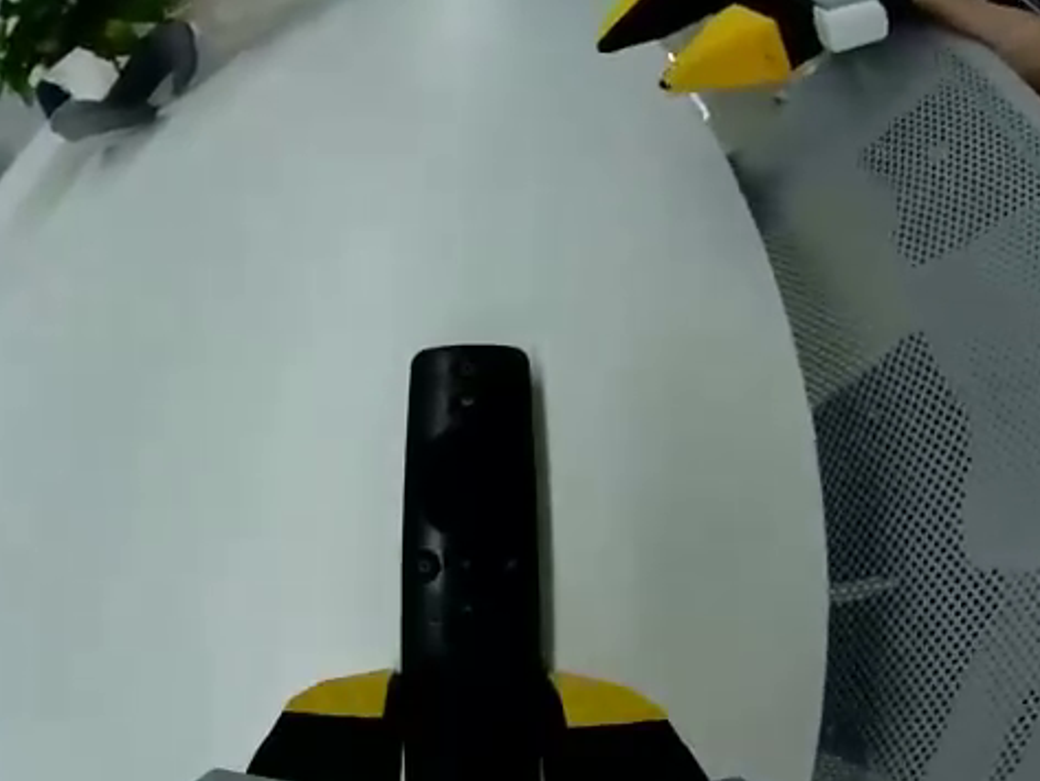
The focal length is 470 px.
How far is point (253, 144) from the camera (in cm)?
22.5
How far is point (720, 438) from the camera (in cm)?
14.2
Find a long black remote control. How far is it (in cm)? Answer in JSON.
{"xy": [469, 674], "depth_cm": 10.5}
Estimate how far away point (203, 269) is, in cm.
18.9
